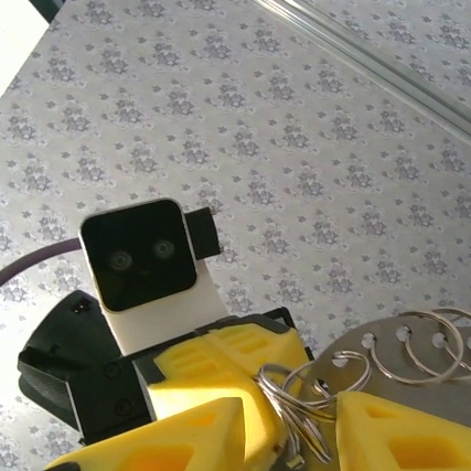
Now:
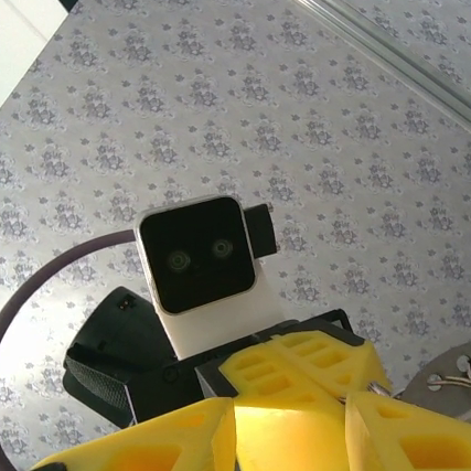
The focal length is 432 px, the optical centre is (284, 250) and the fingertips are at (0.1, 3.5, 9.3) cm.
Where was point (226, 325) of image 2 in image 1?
[169, 322]
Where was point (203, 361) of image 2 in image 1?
[142, 355]
